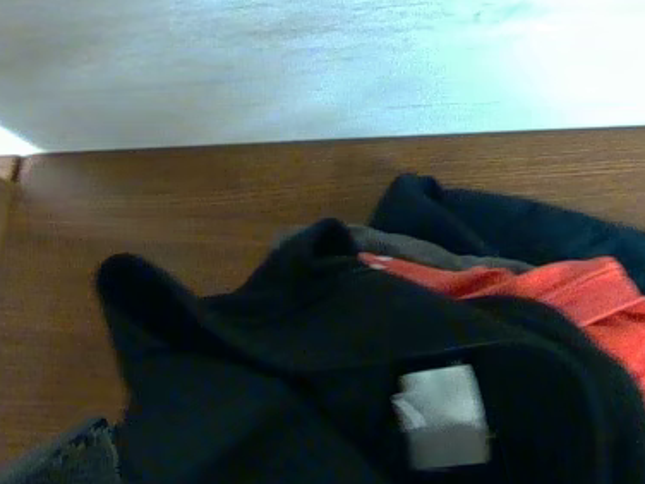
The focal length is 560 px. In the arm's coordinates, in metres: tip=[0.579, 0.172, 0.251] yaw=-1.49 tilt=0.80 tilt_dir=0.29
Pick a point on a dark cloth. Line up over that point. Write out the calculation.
Dark cloth: at (482, 223)
Where the gripper would land: (476, 439)
Offset right in the picture ~ 0.010 m
Offset up in the picture ~ 0.129 m
Picture right, in the arm's axes = (cos(yaw), sin(yaw)) = (cos(-1.49), sin(-1.49)) = (0.081, -0.997)
Picture up, in the arm's axes = (-sin(yaw), cos(yaw)) = (0.997, 0.081)
Move = offset right * picture right + offset up * picture up = 0.010 * (0.081, -0.997) + 0.129 * (0.997, 0.081) = (0.129, 0.000) m
Target = tip + move = (0.579, 0.172) + (0.129, 0.000) = (0.708, 0.172) m
Distance to move = sqrt(0.129**2 + 0.000**2) = 0.129 m
Lined up already (within 0.02 m)? 0.129 >= 0.02, so no
